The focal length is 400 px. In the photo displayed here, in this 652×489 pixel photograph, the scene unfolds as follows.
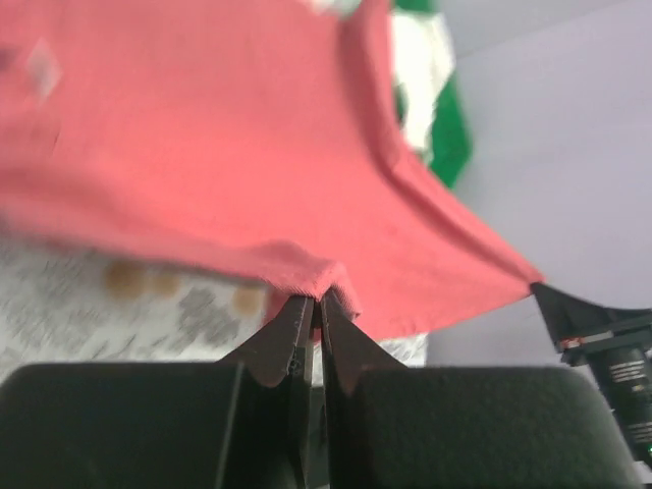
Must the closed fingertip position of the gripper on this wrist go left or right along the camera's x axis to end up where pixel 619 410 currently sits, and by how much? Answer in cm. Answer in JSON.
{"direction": "right", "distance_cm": 2.5}

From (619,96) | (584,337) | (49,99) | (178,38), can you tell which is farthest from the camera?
(619,96)

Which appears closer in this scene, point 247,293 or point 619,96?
point 247,293

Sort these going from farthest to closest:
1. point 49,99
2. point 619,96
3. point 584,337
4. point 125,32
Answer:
point 619,96
point 584,337
point 125,32
point 49,99

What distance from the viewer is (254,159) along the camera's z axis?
0.423m

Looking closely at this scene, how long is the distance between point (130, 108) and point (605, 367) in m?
0.527

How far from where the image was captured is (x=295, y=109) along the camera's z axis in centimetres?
48.1

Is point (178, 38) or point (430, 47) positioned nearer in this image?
point (178, 38)

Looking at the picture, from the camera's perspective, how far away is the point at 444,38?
2.511 ft

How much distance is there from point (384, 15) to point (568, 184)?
18.38 inches

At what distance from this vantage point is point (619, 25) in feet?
2.398

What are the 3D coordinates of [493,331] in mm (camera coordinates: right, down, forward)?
(354, 168, 801)

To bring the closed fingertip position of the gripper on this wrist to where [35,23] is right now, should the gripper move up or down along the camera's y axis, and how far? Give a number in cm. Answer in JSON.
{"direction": "up", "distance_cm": 19.1}

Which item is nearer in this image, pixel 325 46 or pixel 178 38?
pixel 178 38

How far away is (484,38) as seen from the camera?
0.881 metres

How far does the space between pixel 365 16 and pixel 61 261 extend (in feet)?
1.686

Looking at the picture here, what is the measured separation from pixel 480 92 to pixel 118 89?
0.797 m

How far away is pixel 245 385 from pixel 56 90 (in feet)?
1.206

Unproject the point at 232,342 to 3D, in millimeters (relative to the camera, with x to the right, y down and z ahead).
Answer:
(-94, 105, 442)

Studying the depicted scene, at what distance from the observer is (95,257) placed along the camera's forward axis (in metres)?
0.337

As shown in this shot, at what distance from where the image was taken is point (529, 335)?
758mm

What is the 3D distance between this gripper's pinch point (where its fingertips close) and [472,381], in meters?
0.118

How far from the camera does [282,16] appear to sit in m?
0.489

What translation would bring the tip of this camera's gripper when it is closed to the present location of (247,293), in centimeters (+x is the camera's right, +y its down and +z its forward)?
(-8.0, 3.4, 30.8)

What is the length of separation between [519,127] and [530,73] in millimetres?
117

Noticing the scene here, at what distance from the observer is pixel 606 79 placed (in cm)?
73.2

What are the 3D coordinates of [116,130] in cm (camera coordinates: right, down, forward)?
(-17.1, -10.0, 33.7)
